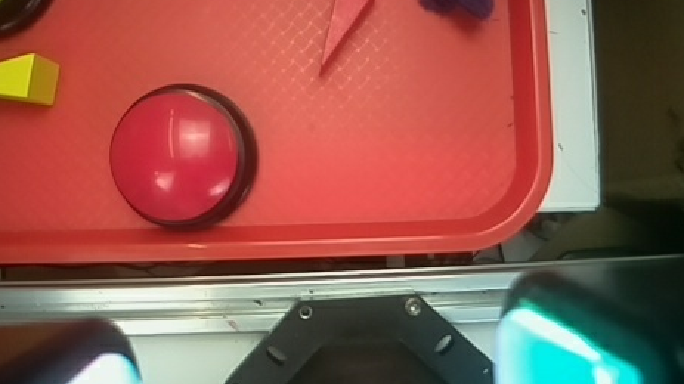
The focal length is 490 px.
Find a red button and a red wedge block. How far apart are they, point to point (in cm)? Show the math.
Red button: at (179, 154), depth: about 26.2 cm
Red wedge block: at (349, 15), depth: about 27.7 cm
Offset across the image: about 12.2 cm
Depth offset = 27.7 - 26.2 = 1.5 cm
Distance = sqrt(offset across the image^2 + depth offset^2) = sqrt(12.2^2 + 1.5^2) = 12.3 cm
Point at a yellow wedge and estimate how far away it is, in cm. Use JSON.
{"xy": [2, 80], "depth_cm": 26.6}
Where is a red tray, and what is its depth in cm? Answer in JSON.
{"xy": [511, 33], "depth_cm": 30.0}
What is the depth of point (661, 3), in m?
0.293
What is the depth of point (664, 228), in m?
0.307
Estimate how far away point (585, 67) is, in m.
0.306
